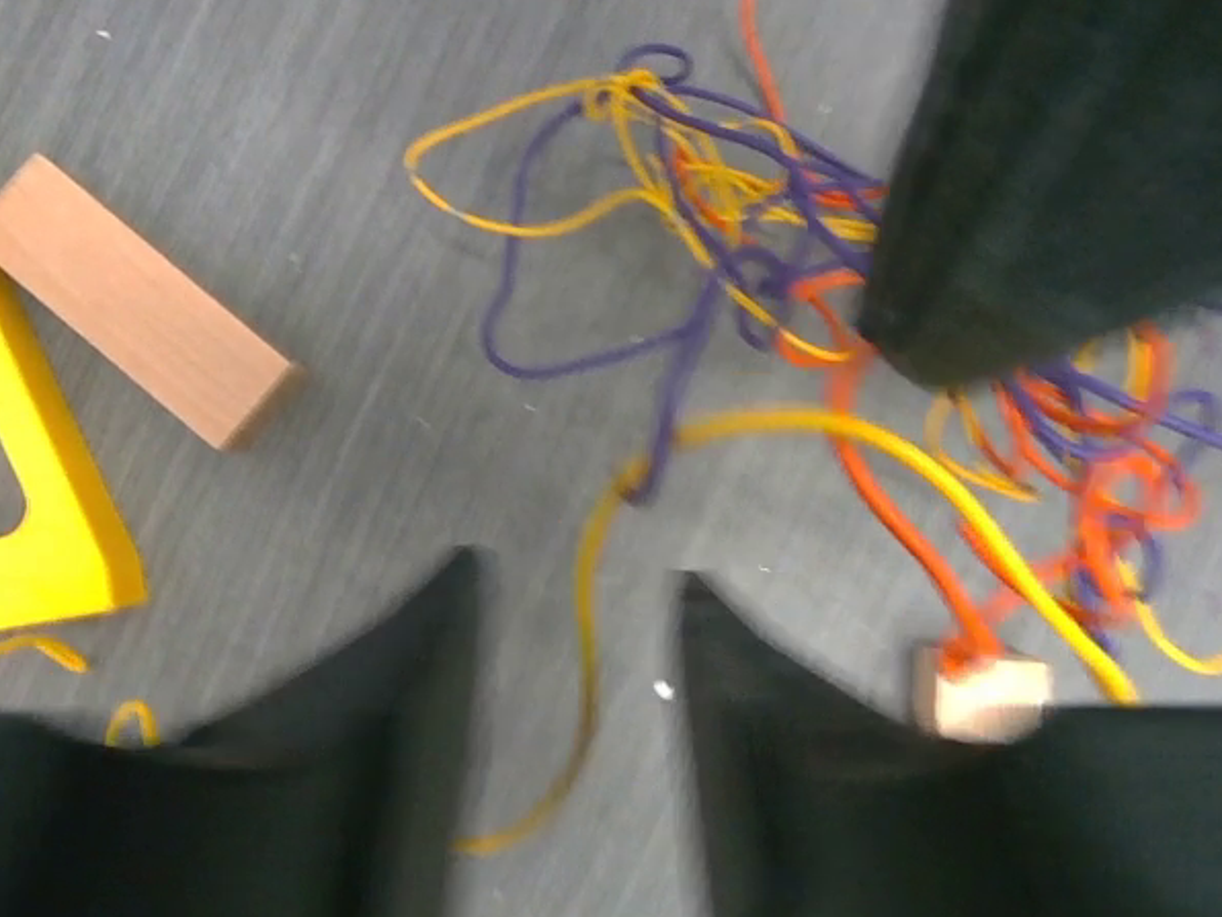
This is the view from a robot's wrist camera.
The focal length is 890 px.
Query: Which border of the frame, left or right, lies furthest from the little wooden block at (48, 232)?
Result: Right.
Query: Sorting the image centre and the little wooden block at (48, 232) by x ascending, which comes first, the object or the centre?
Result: The object.
